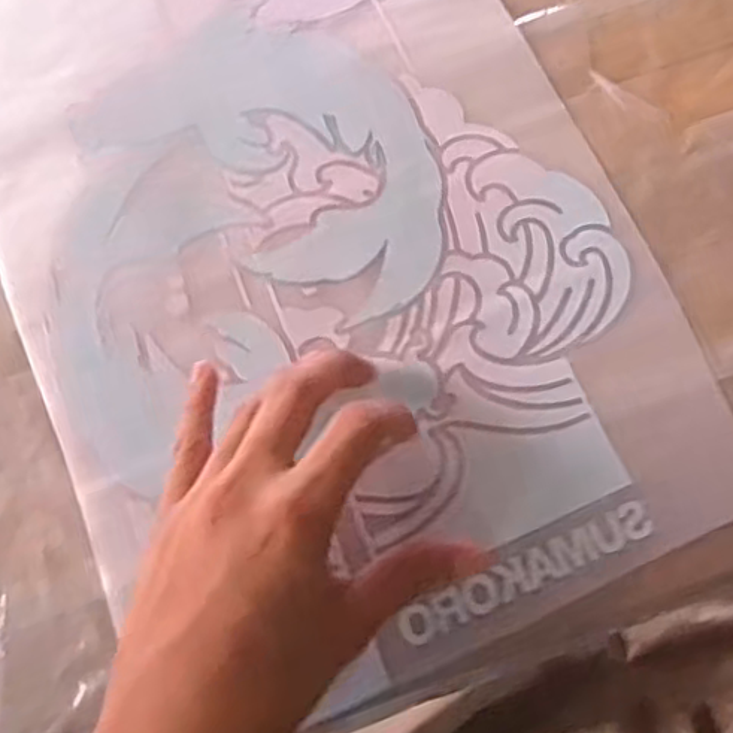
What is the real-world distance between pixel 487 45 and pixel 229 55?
0.440ft

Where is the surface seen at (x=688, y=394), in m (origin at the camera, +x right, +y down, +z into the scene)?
(0.137, 0.012, 0.347)

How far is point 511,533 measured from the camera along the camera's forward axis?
34.3 centimetres

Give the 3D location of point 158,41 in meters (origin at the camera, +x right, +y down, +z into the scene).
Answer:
(-0.109, -0.173, 0.445)

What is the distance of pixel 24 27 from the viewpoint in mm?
463

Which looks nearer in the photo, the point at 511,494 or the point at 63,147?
the point at 511,494

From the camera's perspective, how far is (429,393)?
36.7 cm

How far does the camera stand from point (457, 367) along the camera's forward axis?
0.368 meters

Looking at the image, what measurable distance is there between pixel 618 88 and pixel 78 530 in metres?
0.320

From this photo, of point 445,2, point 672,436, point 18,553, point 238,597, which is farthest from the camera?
point 445,2

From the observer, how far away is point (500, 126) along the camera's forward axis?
0.403 metres

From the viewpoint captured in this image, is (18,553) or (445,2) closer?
(18,553)

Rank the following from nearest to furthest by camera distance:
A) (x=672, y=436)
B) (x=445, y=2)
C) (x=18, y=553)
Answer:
(x=672, y=436), (x=18, y=553), (x=445, y=2)

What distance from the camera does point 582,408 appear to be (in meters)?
0.353

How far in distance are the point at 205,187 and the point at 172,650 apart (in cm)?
22.1

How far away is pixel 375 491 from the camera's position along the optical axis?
35.3cm

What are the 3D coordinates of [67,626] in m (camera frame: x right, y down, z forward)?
(-0.116, 0.101, 0.362)

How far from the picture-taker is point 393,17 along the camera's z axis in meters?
0.429

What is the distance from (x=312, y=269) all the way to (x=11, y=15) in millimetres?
234

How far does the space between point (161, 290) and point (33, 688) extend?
0.169 meters

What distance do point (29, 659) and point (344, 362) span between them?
0.553ft

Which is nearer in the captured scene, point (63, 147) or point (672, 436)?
point (672, 436)

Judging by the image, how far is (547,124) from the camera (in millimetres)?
400
